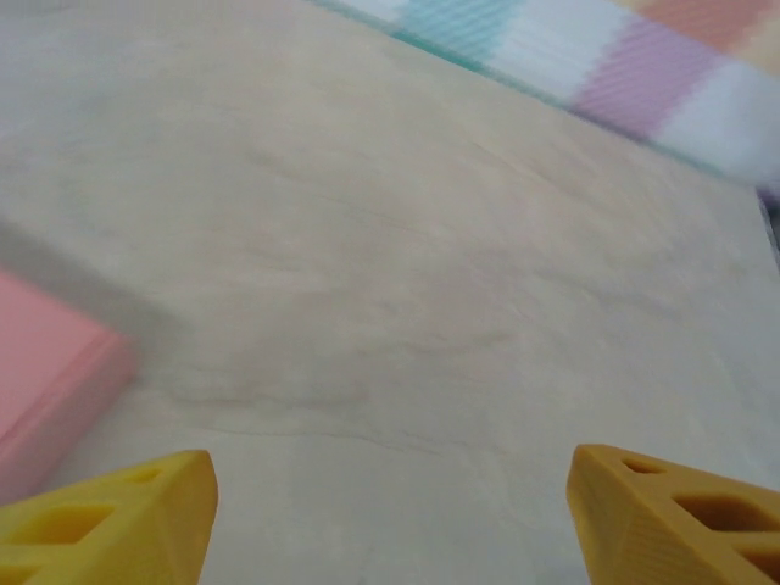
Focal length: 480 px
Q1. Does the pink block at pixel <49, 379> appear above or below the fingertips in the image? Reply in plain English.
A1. In the image, the pink block at pixel <49, 379> is above the fingertips.

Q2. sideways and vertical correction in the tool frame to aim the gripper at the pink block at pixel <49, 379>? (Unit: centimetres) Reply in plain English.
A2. To center the pink block at pixel <49, 379> on the tool axis, the gripper moves 11.9 cm to the left and 2.7 cm down.

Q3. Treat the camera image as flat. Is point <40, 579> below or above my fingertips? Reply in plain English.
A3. Point <40, 579> appears below the fingertips in the camera image.

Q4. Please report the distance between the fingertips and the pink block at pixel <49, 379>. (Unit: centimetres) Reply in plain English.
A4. The distance from the fingertips to the pink block at pixel <49, 379> is 13.9 cm.

